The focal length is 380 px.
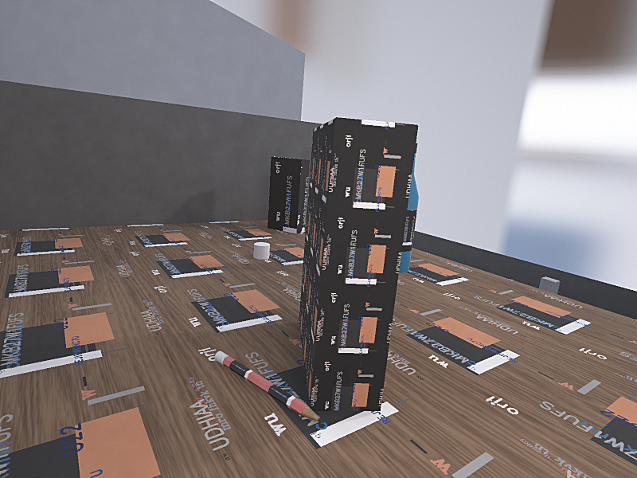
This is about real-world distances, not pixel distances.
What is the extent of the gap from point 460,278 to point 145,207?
0.721 m

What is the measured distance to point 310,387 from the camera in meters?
0.313

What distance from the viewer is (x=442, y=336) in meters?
0.457

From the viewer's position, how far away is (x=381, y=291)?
288mm

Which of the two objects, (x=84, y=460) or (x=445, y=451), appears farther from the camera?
(x=445, y=451)

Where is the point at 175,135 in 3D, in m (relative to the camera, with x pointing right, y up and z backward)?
(-0.342, 0.248, -0.914)

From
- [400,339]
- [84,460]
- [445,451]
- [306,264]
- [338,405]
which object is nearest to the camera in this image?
[84,460]

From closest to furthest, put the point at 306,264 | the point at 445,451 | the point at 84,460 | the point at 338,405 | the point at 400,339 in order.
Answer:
the point at 84,460, the point at 445,451, the point at 338,405, the point at 306,264, the point at 400,339

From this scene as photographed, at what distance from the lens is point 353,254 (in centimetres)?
27.9

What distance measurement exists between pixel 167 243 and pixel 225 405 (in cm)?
52.9

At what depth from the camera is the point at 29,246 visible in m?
0.672

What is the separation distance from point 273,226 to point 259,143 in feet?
0.794

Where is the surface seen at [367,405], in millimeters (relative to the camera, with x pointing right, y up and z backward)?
(40, -135, -310)

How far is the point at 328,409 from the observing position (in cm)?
30.7

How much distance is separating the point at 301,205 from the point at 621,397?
707 millimetres

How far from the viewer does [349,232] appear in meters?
0.275

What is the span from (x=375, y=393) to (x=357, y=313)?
72 millimetres

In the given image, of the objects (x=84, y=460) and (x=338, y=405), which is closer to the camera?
(x=84, y=460)

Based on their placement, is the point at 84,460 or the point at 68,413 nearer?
the point at 84,460

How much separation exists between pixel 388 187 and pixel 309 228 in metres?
0.141

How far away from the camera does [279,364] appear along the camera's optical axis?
36.9cm

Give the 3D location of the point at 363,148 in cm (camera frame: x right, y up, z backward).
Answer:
(3.1, 6.2, -26.2)

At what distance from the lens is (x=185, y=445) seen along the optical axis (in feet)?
0.857
